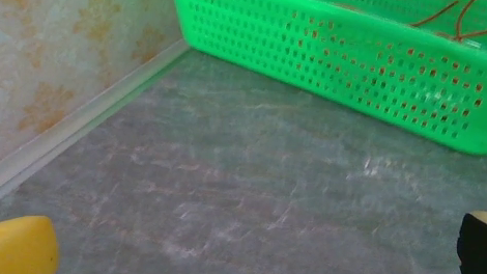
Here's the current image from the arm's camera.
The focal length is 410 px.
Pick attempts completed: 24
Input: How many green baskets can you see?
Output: There is one green basket.
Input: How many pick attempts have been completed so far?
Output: So far, 24 pick attempts have been completed.
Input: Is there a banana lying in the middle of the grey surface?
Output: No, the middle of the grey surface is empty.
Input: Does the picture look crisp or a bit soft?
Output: The picture looks a bit soft and grainy, without much fine detail.
Input: Fingertips to the spot seen at (59, 140), what's the distance (inches)?
Output: 9.5
